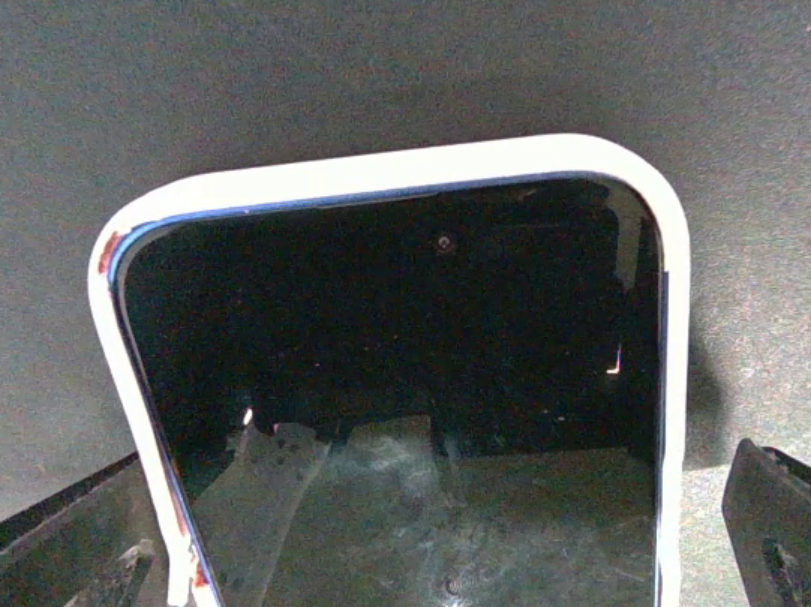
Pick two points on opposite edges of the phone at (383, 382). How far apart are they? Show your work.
Physical size ≈ 7.9 cm
Endpoints: (118, 384), (684, 380)
Apparent size = √((684 − 118)² + (384 − 380)²) = 566 px
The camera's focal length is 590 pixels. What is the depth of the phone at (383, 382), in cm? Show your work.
Depth = focal length × physical size ÷ apparent size = 590 × 7.9 ÷ 566 = 8.2 cm
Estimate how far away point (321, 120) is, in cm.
7.8
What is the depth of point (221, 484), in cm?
8.9
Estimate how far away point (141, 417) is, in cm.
8.2
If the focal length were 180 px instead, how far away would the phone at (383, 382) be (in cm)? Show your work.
Depth = focal length × physical size ÷ apparent size = 180 × 7.9 ÷ 566 = 2.5 cm
